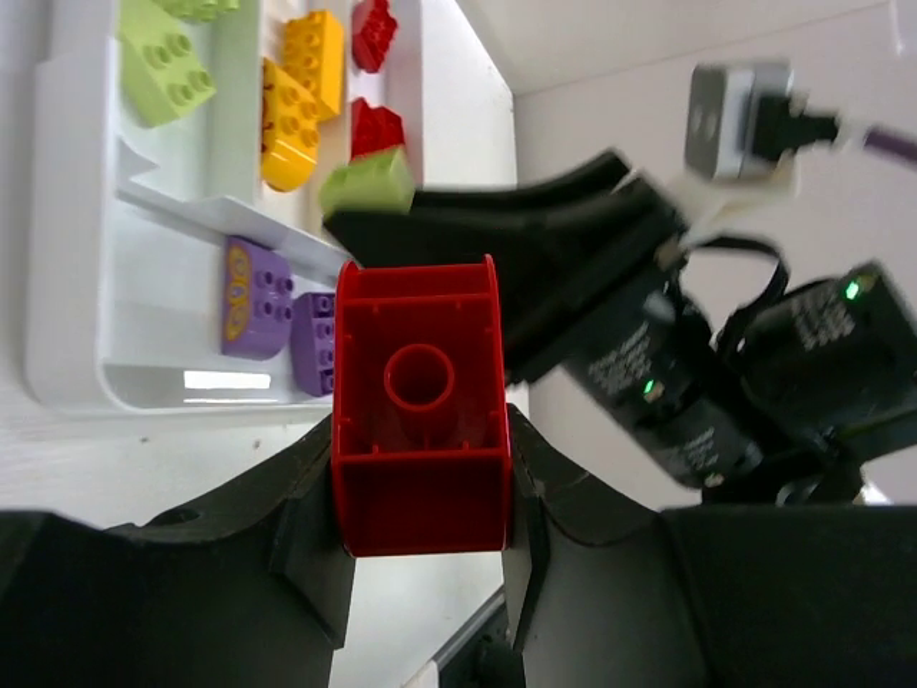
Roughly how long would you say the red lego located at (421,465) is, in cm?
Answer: 6.0
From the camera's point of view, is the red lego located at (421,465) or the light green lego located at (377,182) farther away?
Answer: light green lego
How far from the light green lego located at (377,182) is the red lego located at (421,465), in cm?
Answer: 13.7
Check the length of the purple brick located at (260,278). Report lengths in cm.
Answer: 5.9
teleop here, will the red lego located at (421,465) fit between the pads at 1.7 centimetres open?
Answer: No.
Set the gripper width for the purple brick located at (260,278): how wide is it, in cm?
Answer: 3.5
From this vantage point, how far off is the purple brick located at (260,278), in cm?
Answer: 28.8
